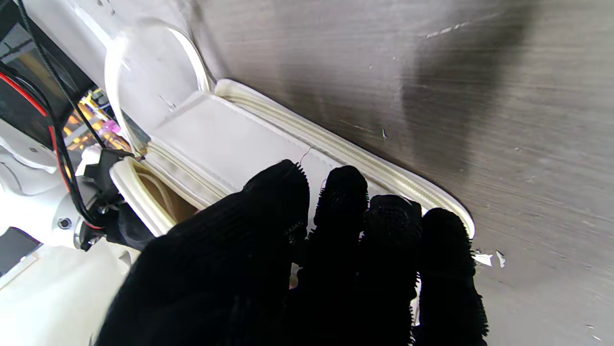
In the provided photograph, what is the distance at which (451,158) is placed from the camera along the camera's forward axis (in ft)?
0.42

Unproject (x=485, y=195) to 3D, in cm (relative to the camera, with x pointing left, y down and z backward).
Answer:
(-9.4, 0.6, -13.2)

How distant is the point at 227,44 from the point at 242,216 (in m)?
0.15

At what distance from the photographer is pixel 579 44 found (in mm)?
70

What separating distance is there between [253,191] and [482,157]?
0.338 feet

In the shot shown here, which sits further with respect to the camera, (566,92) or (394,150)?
(394,150)

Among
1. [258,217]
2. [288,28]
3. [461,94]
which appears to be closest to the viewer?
[258,217]

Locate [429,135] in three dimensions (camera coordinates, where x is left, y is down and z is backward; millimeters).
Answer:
(-62, -23, -127)

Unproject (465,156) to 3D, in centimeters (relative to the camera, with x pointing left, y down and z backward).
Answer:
(-7.7, -1.3, -12.2)

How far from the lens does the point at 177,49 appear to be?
0.24 m

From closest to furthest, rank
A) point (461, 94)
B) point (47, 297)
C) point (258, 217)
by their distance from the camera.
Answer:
point (258, 217), point (461, 94), point (47, 297)

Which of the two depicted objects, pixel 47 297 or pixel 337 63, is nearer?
pixel 337 63

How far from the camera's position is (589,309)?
0.470 feet

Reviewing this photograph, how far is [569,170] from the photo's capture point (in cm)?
9.6

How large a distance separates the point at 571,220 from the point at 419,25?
10.5 centimetres

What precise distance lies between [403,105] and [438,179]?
4.9 centimetres

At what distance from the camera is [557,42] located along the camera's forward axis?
0.07m

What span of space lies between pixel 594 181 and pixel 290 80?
14.9 centimetres

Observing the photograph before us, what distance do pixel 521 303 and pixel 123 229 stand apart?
358 mm

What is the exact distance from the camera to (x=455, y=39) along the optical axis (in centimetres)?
8.9

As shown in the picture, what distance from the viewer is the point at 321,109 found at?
0.17 meters

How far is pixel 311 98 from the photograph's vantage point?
166 mm
